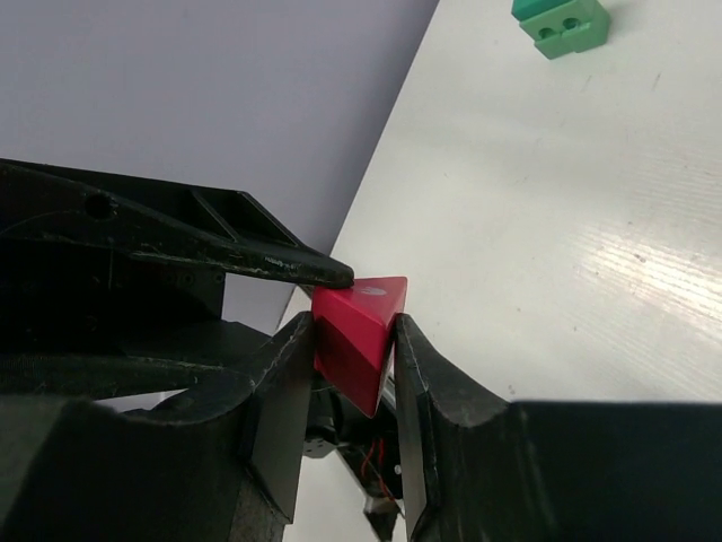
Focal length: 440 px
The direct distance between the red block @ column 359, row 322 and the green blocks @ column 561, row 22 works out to 41.2cm.
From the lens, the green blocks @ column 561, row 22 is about 40.9cm away.
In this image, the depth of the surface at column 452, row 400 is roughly 7.7cm.
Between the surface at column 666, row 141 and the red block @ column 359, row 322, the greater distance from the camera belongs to the surface at column 666, row 141.
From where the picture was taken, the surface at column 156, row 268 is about 17.9cm away.
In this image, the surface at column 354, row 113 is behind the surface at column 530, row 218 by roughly 24.9cm.
